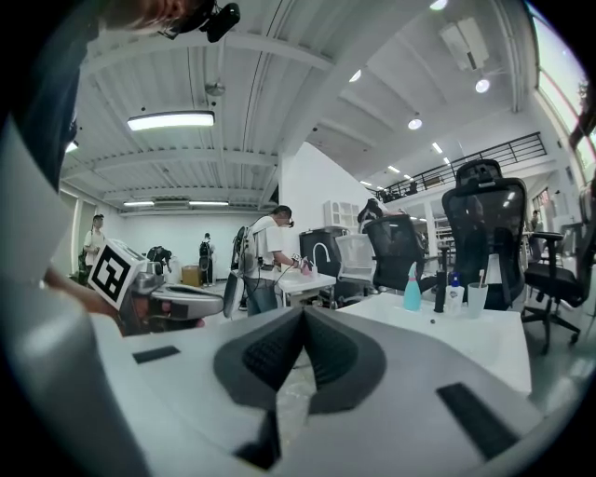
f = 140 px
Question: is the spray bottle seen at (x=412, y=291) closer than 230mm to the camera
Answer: No

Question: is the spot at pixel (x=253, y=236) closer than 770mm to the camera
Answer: No

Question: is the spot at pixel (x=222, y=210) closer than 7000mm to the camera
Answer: Yes

